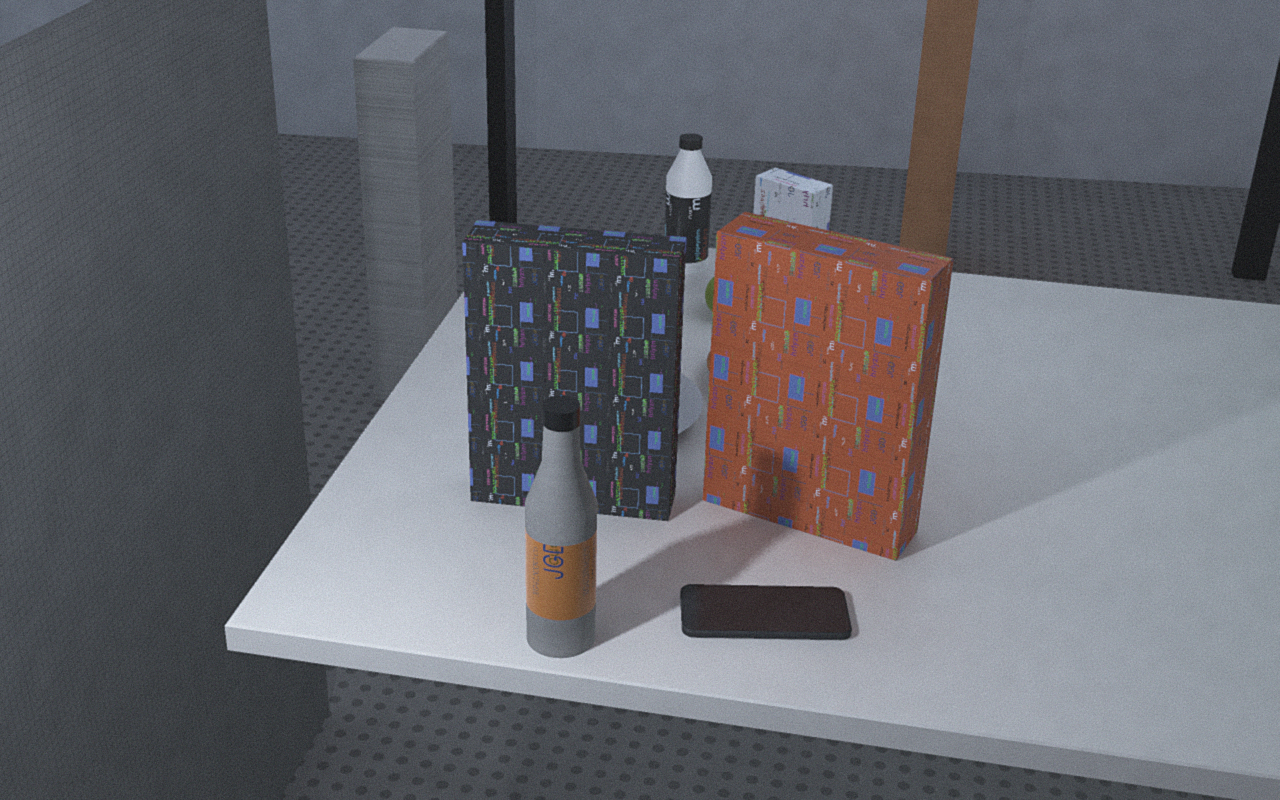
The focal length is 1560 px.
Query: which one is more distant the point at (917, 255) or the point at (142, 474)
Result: The point at (142, 474)
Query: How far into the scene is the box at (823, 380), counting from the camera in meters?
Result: 1.43 m
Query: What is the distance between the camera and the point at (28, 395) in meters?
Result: 1.63 m
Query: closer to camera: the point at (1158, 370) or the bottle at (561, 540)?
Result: The bottle at (561, 540)
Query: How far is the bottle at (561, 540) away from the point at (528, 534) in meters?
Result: 0.03 m
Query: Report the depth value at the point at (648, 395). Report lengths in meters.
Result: 1.46 m
